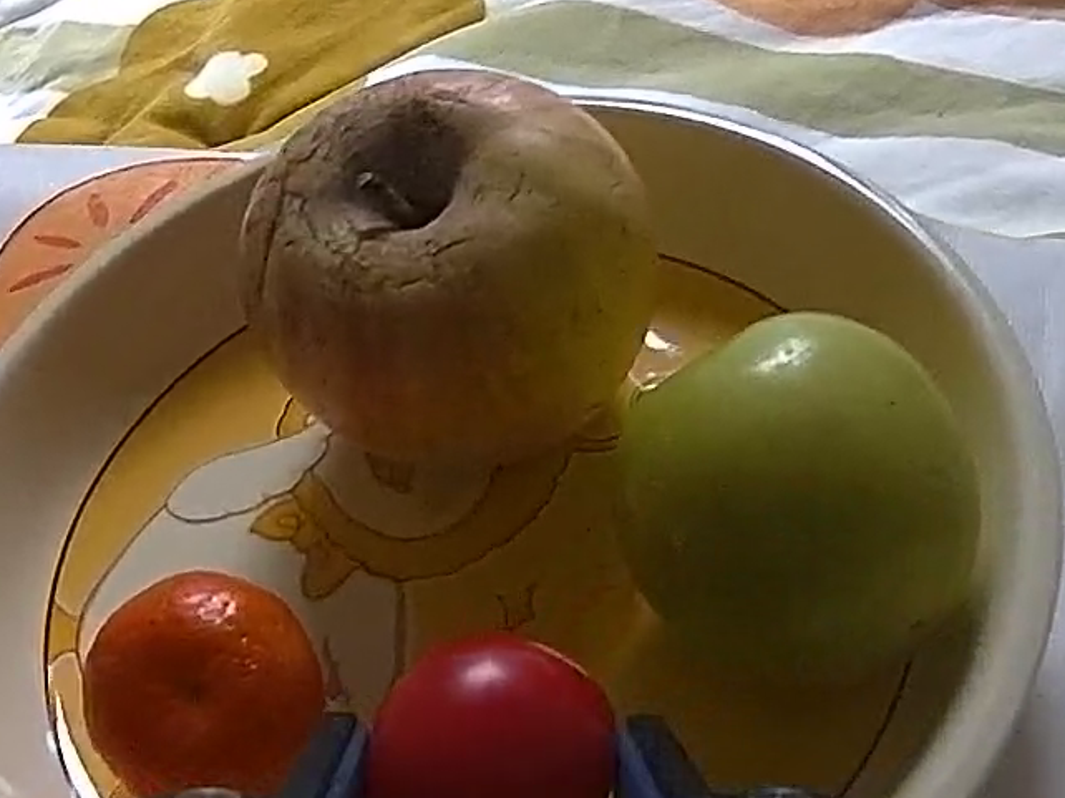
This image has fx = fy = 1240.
- If the red cherry tomato near (488, 767) drifted to the left in the image and the small green fruit near (802, 498) didn't move, would the two get closer horizontally?
- No
- Turn the image upside down: which of the red cherry tomato near (488, 767) or the small green fruit near (802, 498) would now appear higher?
- The red cherry tomato
- Pushing the small green fruit near (802, 498) away from the red cherry tomato near (488, 767): right or left, camera view?
- Right
- Is the statement that the red cherry tomato near (488, 767) outsizes the small green fruit near (802, 498) in real life untrue?
- Yes
- Pushing a blind up over this picture from the bottom, which disappears first: the red cherry tomato near (488, 767) or the small green fruit near (802, 498)?
- The red cherry tomato
- If the robot must push one through a tight opening, which is the safer choice, the small green fruit near (802, 498) or the red cherry tomato near (488, 767)?
- The red cherry tomato
